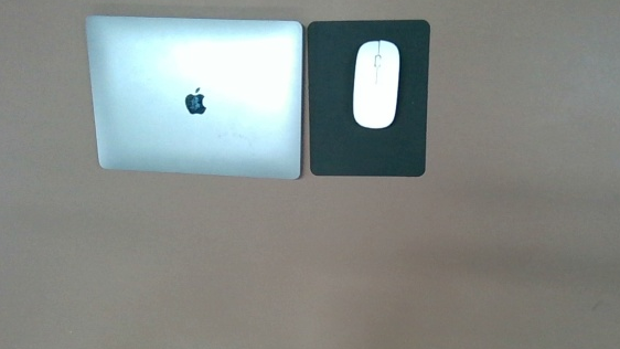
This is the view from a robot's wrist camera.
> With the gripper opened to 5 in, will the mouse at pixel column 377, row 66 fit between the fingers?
yes
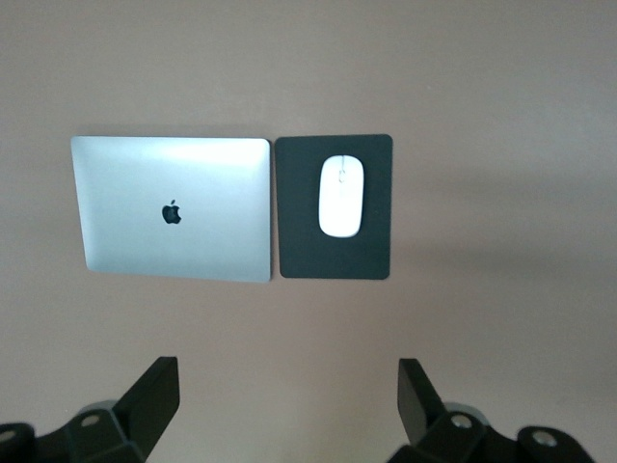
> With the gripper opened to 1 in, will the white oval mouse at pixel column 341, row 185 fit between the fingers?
no
